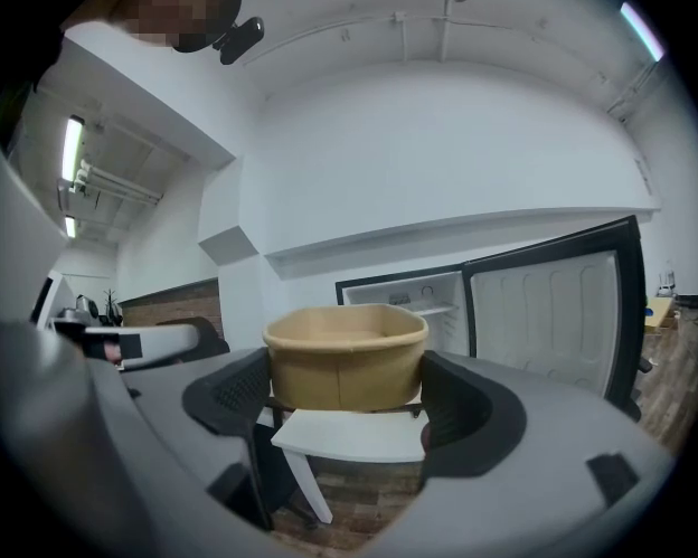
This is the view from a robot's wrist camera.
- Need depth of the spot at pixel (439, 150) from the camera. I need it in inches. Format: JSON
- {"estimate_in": 29.6}
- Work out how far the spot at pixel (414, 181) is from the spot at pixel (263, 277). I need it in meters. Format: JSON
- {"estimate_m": 0.992}
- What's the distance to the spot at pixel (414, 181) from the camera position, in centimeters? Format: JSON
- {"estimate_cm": 77.7}
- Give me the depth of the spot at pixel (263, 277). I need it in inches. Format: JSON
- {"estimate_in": 36.2}
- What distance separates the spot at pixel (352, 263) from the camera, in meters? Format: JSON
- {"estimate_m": 0.981}
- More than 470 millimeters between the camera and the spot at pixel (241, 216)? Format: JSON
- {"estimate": true}
